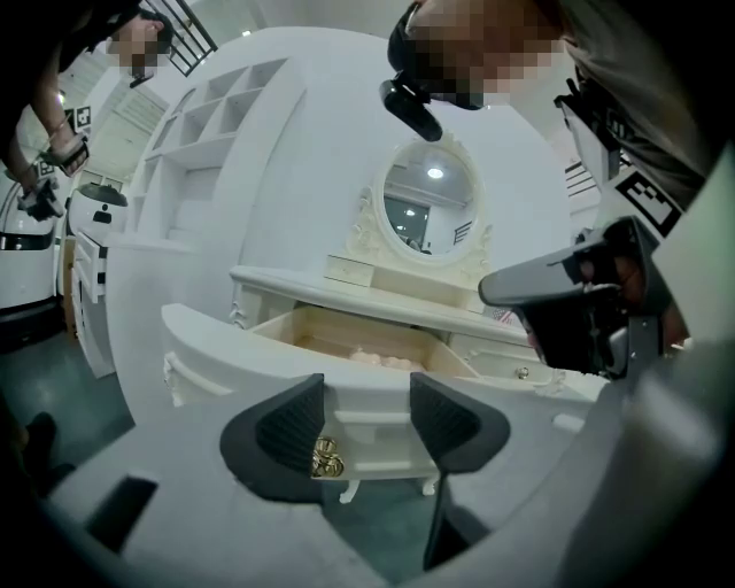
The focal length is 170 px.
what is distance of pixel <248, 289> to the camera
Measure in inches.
I'd estimate 12.6 inches.
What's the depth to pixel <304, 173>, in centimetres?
It's roughly 69.5 centimetres from the lens.
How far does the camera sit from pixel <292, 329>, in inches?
It's roughly 12.5 inches from the lens.
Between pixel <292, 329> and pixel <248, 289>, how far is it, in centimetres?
Best guess: 12.8 centimetres.
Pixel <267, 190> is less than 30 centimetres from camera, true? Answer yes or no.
No
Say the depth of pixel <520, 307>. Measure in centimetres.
I'd say 10.2 centimetres.
